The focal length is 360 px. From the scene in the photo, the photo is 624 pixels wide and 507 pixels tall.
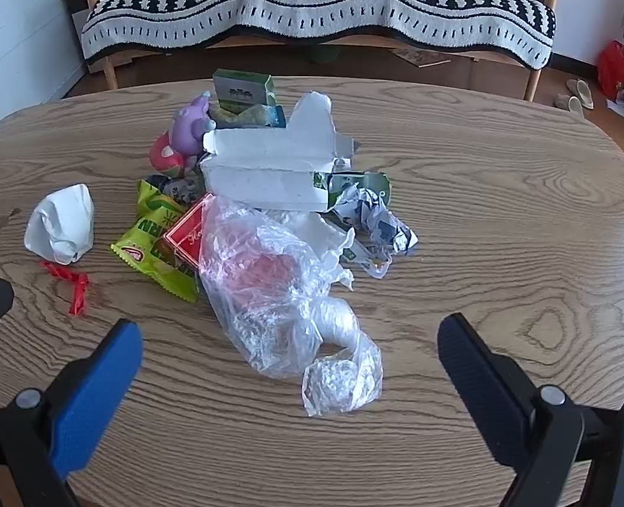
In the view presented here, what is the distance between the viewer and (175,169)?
0.282 m

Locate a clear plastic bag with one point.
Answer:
[283,301]

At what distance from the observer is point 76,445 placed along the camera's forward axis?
6.2 cm

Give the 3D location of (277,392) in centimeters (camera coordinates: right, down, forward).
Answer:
(-2.2, 9.4, 23.2)

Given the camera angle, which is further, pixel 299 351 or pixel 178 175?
pixel 178 175

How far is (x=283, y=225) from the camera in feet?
0.878

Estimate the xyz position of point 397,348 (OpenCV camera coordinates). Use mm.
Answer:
(62, 69, 251)

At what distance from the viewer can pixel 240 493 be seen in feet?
0.618

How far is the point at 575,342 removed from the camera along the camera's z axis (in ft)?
0.795

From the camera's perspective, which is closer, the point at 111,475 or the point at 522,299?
the point at 111,475

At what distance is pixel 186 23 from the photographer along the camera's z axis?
2.968 ft

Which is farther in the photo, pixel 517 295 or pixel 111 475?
pixel 517 295

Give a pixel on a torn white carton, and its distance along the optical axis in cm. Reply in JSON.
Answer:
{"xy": [277, 165], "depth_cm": 25.4}

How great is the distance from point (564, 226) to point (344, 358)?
281 mm

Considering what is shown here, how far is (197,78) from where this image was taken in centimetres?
137.2

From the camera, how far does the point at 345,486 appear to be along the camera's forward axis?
19.3 cm

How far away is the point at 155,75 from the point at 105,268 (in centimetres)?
150.3

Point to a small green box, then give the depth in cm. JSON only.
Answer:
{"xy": [245, 89], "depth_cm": 29.0}

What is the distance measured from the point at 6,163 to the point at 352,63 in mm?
1454

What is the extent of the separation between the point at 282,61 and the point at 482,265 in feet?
4.846
